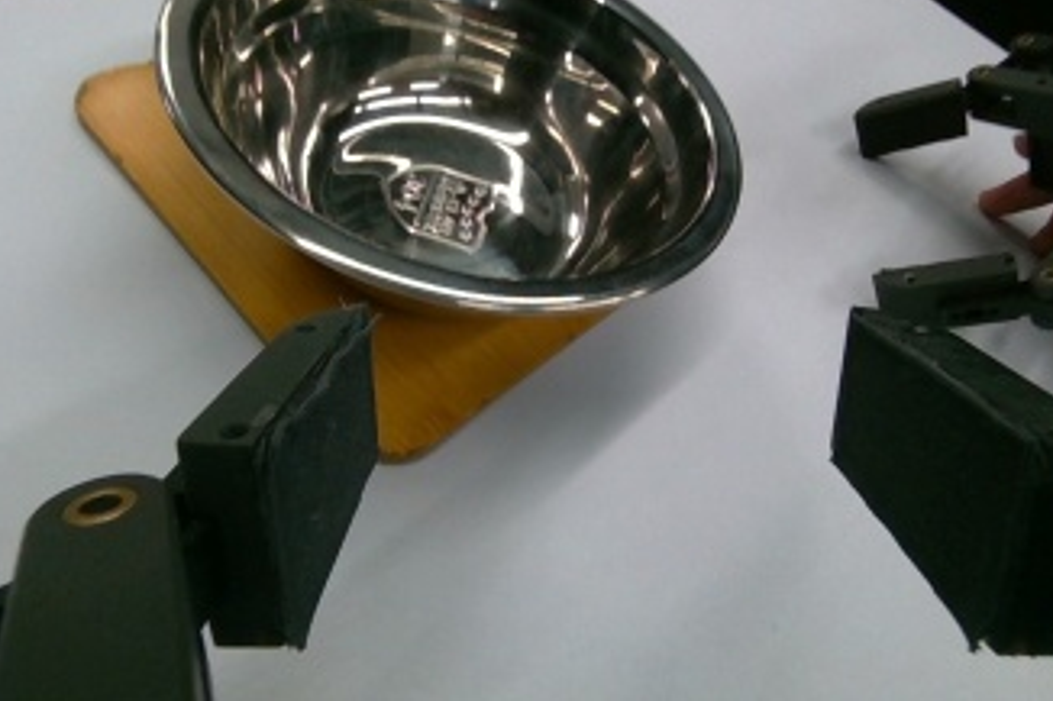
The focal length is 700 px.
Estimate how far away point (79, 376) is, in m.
0.148
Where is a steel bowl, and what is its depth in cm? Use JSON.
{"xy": [437, 108], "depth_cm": 21.5}
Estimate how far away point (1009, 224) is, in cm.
30.1
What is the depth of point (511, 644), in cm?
14.3
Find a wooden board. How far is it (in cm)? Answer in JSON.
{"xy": [453, 360], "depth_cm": 17.4}
